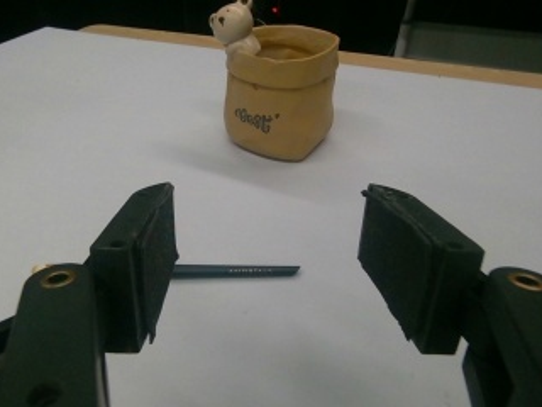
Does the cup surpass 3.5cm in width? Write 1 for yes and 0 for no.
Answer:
1
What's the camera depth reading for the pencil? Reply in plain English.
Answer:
I'd say 19.9cm.
